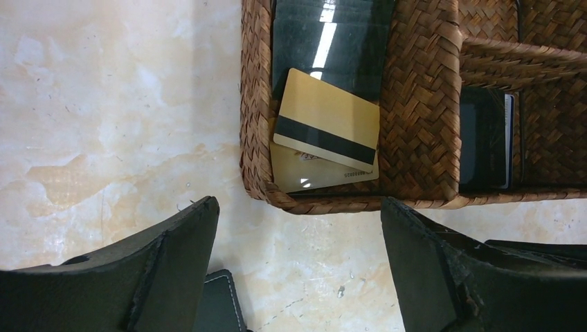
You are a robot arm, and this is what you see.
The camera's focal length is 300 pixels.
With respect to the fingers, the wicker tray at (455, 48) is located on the right.
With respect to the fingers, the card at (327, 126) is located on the right.
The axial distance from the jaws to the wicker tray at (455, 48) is 7.4 centimetres.
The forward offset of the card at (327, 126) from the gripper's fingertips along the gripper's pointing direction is 8.0 centimetres.
